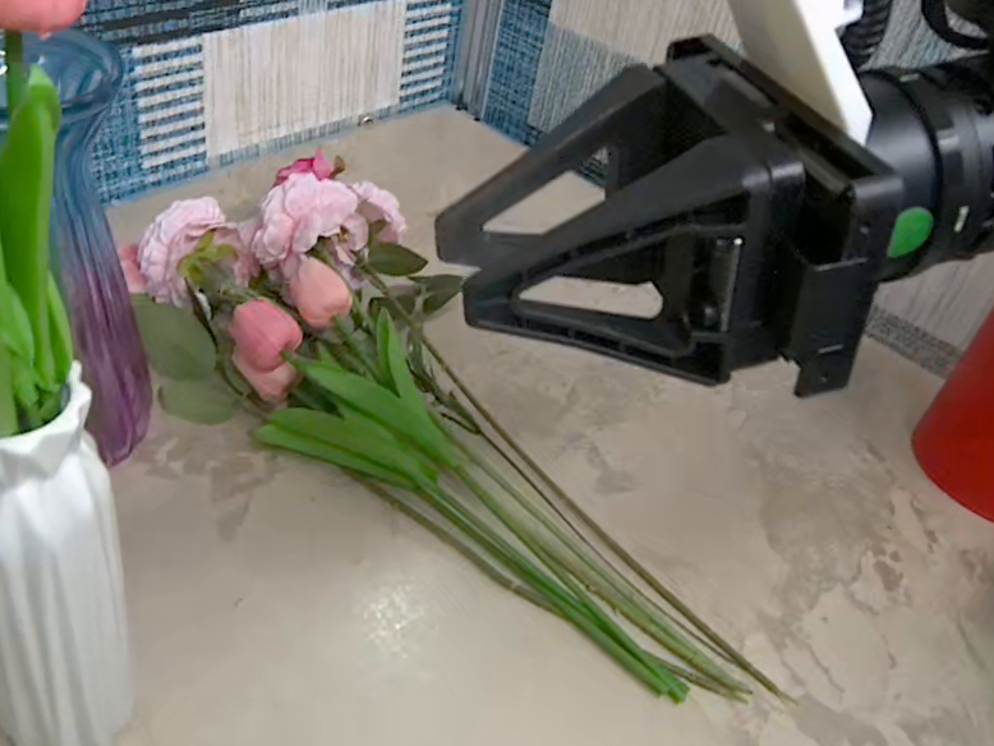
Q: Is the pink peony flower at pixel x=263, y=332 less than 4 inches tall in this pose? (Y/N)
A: Y.
